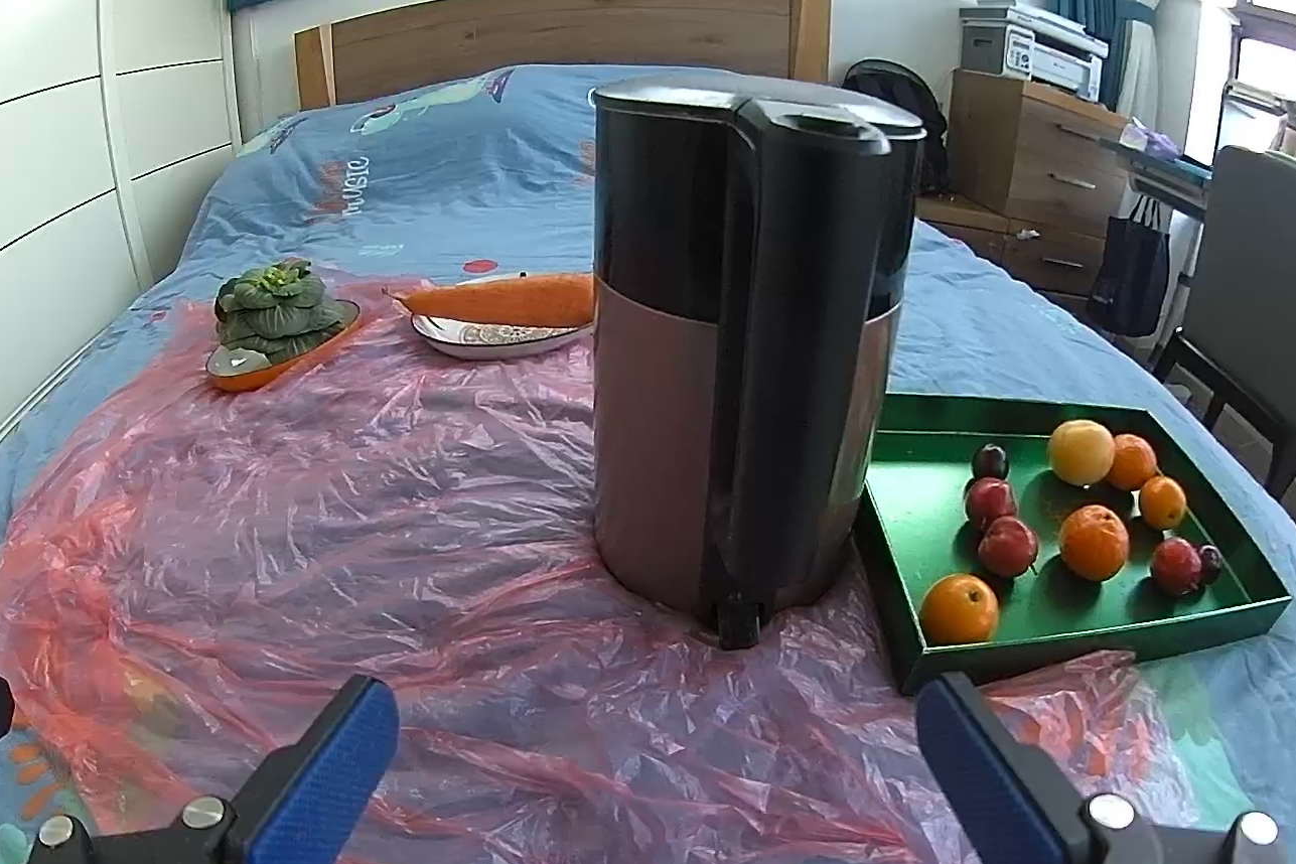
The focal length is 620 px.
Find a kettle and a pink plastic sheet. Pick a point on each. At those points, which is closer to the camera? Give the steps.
Kettle: at (705, 443), depth ≈ 24.4 cm
Pink plastic sheet: at (212, 556), depth ≈ 31.4 cm
Comparison: 24.4 < 31.4
Closer to the camera: kettle
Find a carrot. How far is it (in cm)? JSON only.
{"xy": [549, 297], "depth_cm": 50.9}
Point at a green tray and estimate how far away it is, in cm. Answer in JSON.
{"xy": [912, 538], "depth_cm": 33.7}
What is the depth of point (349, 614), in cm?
28.8
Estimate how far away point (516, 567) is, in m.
0.32
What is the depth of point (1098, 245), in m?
1.45
